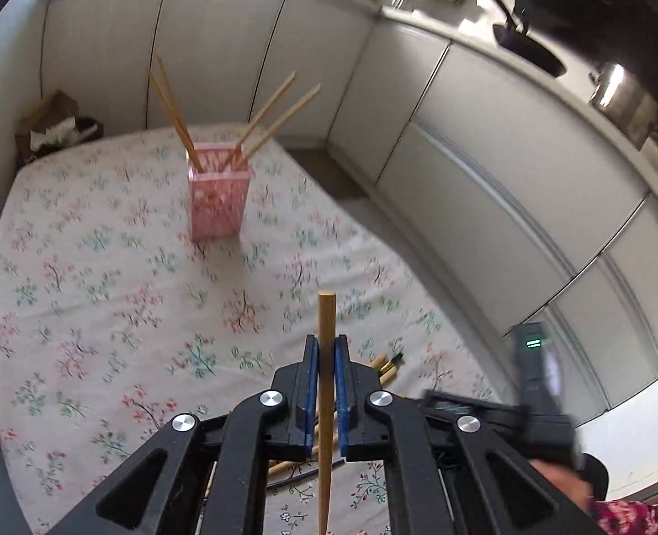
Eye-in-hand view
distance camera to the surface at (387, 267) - 42.1 cm.
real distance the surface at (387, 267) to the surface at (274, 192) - 22.0 cm.
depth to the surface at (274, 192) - 45.3 cm.
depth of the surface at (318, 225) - 43.5 cm.
